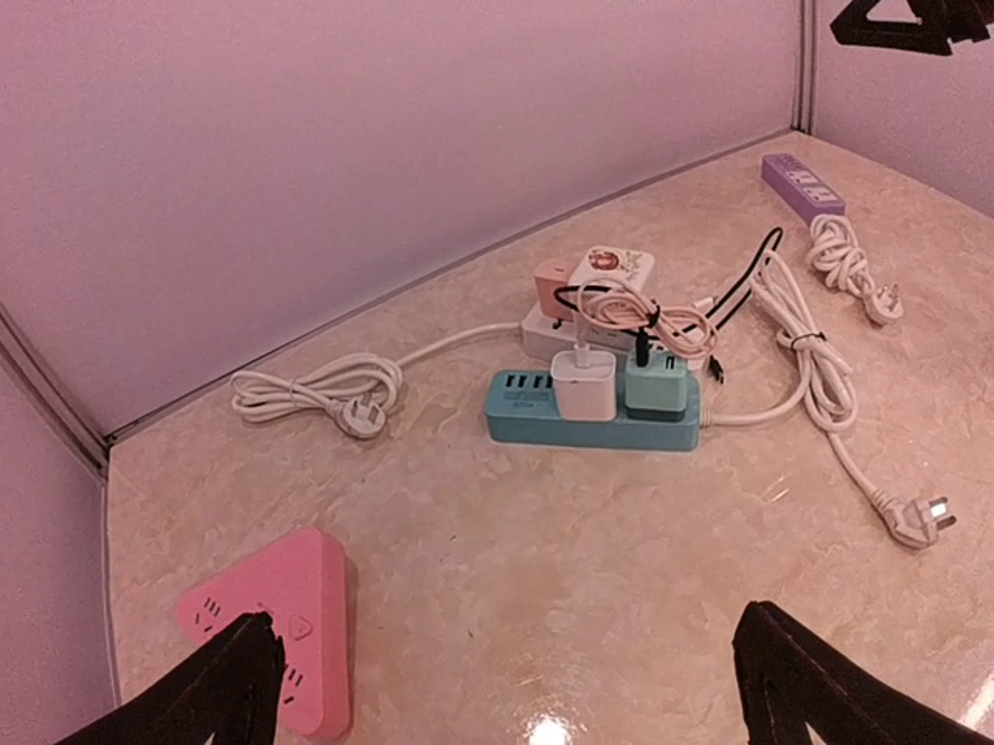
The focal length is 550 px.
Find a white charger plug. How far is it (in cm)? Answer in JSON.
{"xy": [586, 385], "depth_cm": 35.6}
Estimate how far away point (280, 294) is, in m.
0.559
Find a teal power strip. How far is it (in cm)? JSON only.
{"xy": [597, 433], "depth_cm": 39.0}
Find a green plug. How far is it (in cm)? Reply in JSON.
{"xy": [660, 382], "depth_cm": 34.3}
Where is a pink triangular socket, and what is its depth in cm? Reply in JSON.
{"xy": [303, 582], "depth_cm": 30.7}
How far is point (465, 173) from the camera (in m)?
0.594
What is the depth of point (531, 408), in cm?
39.8
